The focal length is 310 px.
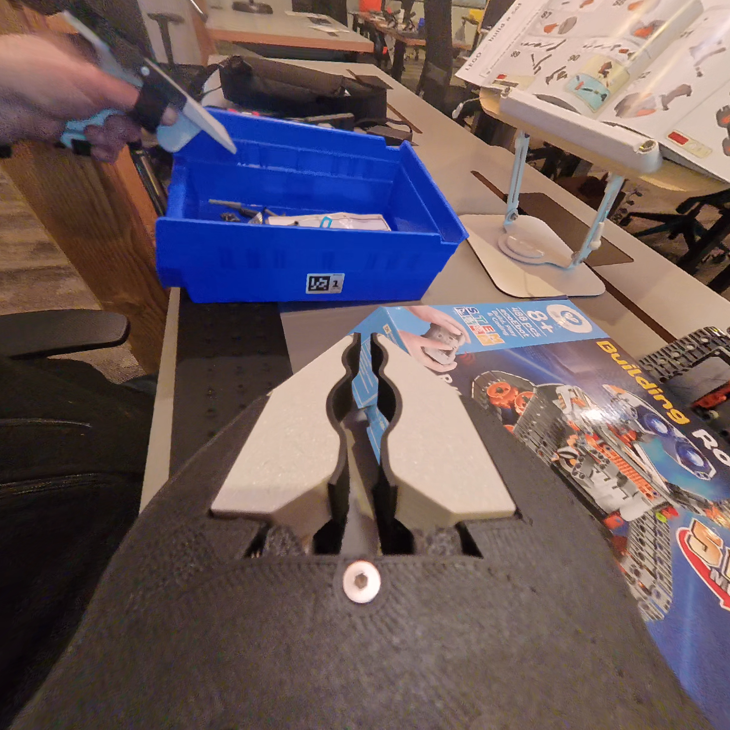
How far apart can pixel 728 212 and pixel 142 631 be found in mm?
2298

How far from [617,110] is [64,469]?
0.58 meters

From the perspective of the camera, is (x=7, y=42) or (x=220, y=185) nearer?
(x=7, y=42)

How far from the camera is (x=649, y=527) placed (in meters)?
0.17

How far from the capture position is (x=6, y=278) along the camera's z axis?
1491 mm

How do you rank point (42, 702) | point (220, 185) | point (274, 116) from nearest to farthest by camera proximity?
point (42, 702), point (220, 185), point (274, 116)

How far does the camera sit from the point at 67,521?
20.5cm

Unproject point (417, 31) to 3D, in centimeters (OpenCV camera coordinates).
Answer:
(57.8, -366.8, 346.3)

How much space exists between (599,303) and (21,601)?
0.62 metres

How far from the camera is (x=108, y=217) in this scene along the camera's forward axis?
634 millimetres

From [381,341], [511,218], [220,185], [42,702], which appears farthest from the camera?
[511,218]

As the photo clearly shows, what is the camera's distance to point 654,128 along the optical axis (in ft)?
0.97

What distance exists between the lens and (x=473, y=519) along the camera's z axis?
63 mm

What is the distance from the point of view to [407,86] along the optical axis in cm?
431.3

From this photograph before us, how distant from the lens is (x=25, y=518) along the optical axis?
191 millimetres

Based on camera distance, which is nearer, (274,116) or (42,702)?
(42,702)

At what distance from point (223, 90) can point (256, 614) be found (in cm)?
122.3

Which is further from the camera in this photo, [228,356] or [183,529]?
[228,356]

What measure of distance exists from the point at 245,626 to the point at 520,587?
0.137 ft

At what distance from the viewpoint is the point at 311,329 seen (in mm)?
354

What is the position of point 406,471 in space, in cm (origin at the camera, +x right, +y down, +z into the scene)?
(0.9, 2.5, 7.2)

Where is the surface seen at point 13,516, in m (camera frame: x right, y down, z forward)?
(-0.210, 0.090, 0.187)

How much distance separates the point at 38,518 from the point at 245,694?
0.826ft
